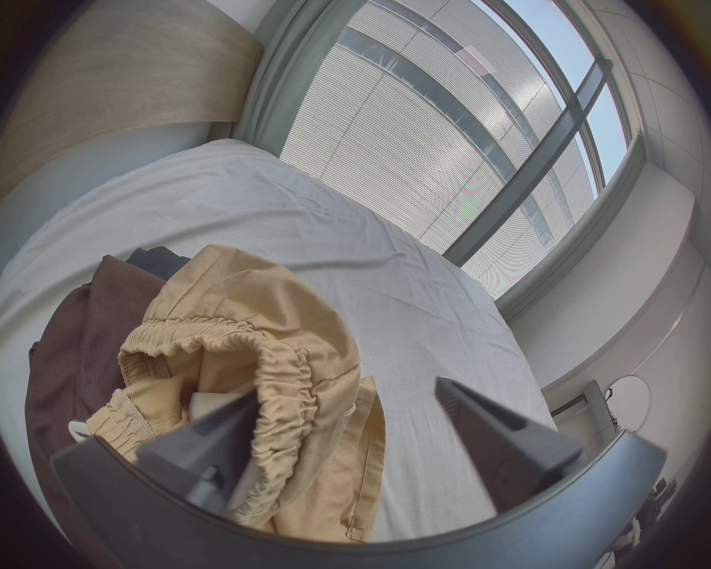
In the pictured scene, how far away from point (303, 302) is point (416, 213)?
124.5cm

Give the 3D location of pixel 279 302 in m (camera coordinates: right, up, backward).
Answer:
(-0.048, -0.011, -0.116)

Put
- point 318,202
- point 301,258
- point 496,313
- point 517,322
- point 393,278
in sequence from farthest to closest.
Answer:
point 517,322
point 496,313
point 318,202
point 393,278
point 301,258

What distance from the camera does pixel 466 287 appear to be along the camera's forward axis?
102.7cm

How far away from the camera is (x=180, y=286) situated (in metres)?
0.118

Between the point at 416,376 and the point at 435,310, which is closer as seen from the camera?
the point at 416,376

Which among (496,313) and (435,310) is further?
(496,313)

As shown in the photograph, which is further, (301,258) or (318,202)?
(318,202)

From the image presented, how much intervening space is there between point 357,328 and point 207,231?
1.086 ft

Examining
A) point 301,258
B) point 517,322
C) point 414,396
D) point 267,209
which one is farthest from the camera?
point 517,322

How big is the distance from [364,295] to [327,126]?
3.125ft

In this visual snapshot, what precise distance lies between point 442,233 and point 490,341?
86.4cm

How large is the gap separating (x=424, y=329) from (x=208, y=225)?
0.539 meters

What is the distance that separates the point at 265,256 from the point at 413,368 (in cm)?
35.8

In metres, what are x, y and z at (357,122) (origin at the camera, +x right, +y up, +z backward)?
(0.016, 0.853, -0.819)

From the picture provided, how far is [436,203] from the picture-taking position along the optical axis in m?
1.146

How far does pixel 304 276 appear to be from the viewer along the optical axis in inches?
14.27

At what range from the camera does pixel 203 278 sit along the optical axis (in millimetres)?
129

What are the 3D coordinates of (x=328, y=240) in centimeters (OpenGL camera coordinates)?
(-7.0, 11.8, -50.5)

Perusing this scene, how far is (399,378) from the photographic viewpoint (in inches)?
12.68

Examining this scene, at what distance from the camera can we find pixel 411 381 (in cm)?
33.2

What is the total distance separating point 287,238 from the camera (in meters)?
0.412

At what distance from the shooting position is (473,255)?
1.270m
